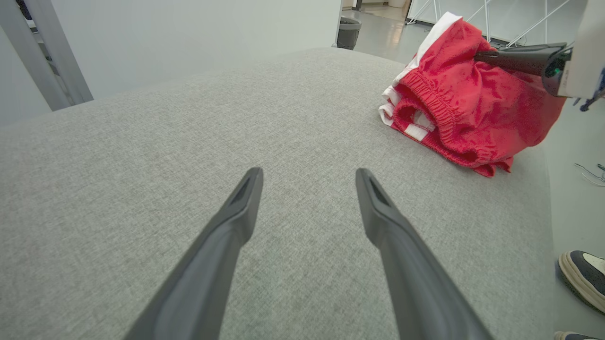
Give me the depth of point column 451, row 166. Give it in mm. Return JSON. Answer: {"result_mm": 230}
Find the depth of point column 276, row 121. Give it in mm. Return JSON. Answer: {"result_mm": 239}
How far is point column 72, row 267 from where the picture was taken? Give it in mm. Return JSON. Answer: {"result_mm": 112}
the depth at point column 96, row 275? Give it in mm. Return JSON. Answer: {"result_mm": 112}
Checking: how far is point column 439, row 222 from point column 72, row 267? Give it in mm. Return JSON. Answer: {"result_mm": 231}
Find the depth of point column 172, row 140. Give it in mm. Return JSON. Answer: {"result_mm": 198}
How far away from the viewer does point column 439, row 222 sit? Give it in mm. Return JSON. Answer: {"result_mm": 174}
